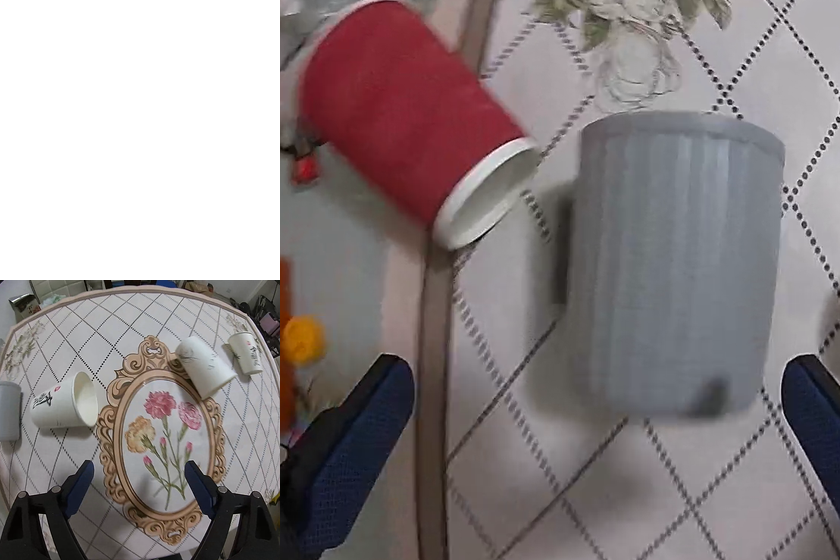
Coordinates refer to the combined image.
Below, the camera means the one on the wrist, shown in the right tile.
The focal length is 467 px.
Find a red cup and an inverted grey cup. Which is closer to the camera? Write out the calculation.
Red cup: pixel (410, 157), depth ≈ 17.9 cm
Inverted grey cup: pixel (674, 263), depth ≈ 15.0 cm
Comparison: 15.0 < 17.9
Answer: inverted grey cup
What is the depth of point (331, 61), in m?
0.174
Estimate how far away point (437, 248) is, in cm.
23.8
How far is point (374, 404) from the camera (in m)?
0.094
